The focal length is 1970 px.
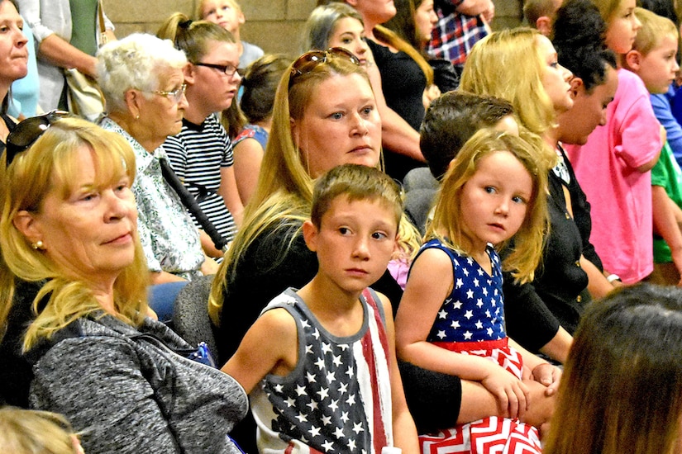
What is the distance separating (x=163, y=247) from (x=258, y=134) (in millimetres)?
1976

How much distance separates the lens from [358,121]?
502 centimetres

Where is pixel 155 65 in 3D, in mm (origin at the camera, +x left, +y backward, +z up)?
(651, -6898, 565)

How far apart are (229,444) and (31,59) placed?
430 cm

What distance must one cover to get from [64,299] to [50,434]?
2.57 feet

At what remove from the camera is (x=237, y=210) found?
850cm

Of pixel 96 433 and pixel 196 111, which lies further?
pixel 196 111

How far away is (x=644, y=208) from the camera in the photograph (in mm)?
8852

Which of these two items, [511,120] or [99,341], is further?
[511,120]

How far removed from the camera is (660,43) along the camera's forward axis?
10.1m

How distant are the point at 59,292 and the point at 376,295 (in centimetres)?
108

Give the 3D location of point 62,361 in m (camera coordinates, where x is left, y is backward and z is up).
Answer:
(0.49, -3.44, -0.23)

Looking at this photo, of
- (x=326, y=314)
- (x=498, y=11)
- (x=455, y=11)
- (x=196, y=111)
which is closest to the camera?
(x=326, y=314)

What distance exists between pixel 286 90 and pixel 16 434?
2.39 meters

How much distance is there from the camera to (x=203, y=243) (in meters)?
7.63

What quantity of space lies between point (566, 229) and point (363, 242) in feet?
7.12

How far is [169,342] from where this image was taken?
156 inches

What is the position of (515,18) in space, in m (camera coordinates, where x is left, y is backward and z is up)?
(-1.29, -14.60, 1.55)

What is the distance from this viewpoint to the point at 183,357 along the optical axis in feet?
12.8

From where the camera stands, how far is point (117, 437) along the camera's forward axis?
3.44m

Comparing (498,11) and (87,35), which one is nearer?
(87,35)

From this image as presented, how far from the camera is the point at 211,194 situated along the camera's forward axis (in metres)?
8.23

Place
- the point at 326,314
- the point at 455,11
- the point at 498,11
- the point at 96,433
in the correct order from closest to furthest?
the point at 96,433 < the point at 326,314 < the point at 455,11 < the point at 498,11
